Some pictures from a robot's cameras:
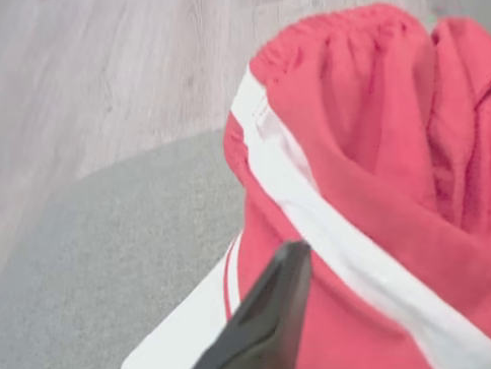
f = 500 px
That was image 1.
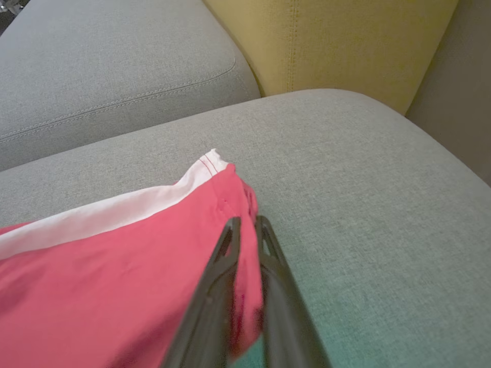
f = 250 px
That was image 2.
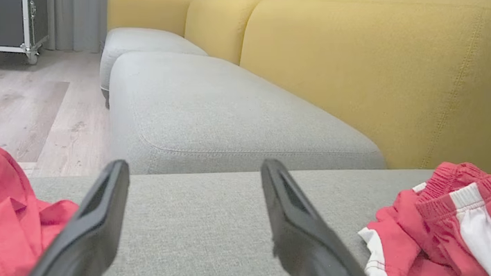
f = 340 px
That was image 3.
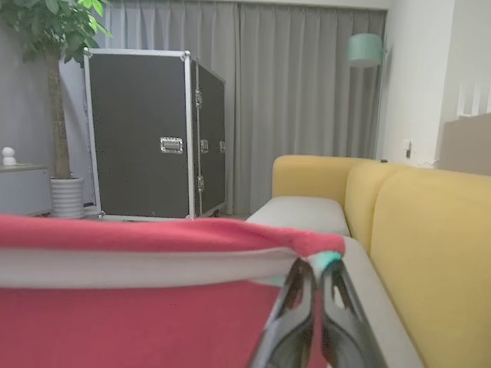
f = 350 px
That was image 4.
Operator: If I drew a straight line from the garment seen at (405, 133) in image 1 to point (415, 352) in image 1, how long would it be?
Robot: Roughly 6.8 centimetres.
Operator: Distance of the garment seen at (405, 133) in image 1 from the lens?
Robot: 15.3 centimetres from the camera.
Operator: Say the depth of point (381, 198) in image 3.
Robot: Maybe 45.4 centimetres.
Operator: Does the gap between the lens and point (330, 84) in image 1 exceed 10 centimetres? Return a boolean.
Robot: True
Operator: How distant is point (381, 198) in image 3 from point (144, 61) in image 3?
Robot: Looks like 98.9 centimetres.
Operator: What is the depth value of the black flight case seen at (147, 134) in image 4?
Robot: The depth is 261.7 centimetres.
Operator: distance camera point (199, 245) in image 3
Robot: It's roughly 29.0 centimetres from the lens.
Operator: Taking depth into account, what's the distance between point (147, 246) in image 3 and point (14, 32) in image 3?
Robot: About 238.1 centimetres apart.
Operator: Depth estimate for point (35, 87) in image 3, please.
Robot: Roughly 182.9 centimetres.
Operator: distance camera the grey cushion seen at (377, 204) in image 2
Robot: Somewhere near 18.7 centimetres.
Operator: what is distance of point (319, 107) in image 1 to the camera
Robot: Somewhere near 15.4 centimetres.
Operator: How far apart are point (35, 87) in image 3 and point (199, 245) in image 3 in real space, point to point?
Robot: Around 198.2 centimetres.
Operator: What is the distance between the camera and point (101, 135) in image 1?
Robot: Maybe 105.3 centimetres.
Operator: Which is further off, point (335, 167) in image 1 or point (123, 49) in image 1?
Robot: It's point (123, 49) in image 1.
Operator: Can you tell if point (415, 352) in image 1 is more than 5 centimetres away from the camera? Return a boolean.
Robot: True
